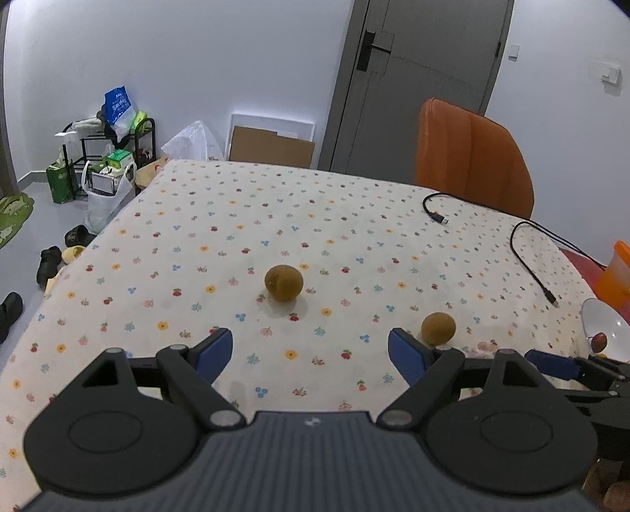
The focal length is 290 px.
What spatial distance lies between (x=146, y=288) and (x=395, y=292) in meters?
0.203

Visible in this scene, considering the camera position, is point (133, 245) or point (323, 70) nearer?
point (133, 245)

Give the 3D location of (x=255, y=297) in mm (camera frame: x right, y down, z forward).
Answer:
(-41, 26, 214)

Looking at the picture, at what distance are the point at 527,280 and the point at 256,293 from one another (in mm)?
333

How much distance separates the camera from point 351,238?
11.65 inches

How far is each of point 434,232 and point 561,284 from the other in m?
0.236

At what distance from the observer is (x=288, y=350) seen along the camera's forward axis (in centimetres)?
18.4

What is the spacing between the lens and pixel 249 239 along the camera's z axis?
0.874ft

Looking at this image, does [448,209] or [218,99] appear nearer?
[448,209]

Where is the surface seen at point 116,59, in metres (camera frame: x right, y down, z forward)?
(-1.135, -1.181, 1.100)

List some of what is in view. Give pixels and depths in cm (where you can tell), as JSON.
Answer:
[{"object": "orange container", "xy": [616, 272]}, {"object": "brown fruit", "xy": [284, 282], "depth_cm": 20.5}]

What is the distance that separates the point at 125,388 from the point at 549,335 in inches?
13.95

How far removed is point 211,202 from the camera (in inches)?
12.00

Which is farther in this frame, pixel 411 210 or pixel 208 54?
pixel 208 54

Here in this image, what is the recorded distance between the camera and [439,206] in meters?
0.407

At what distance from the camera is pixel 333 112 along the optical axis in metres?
1.409

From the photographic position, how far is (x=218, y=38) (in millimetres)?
1129

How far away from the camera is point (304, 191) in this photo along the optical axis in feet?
1.180
